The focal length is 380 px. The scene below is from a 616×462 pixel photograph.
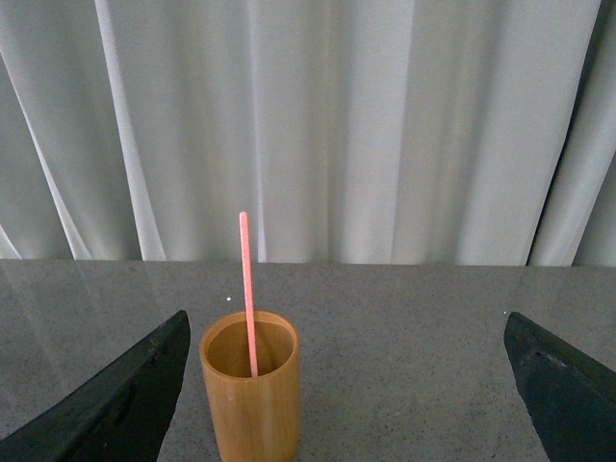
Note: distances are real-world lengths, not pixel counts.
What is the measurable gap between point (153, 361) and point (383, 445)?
35.5cm

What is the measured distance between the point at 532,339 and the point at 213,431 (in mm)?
370

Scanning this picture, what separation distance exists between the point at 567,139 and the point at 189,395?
2.010 ft

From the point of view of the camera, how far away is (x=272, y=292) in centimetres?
58.0

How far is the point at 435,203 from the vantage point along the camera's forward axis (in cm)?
59.9

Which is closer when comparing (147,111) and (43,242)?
(147,111)

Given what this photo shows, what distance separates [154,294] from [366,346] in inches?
12.76

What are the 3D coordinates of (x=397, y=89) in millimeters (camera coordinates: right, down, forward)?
(116, -189, 494)

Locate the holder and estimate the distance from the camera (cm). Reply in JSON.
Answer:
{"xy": [248, 404], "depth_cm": 28.9}

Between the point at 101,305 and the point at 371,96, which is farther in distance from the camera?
the point at 101,305

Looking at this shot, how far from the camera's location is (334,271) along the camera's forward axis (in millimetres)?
625

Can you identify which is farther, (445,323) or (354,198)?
(354,198)

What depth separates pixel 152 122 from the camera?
1.719 ft

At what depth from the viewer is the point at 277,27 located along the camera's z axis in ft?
1.51

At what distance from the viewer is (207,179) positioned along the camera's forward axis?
1.983 feet

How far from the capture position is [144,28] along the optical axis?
467 millimetres

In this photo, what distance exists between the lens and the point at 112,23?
17.61 inches

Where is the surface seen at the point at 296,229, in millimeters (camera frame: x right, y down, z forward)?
(-19, -10, 622)
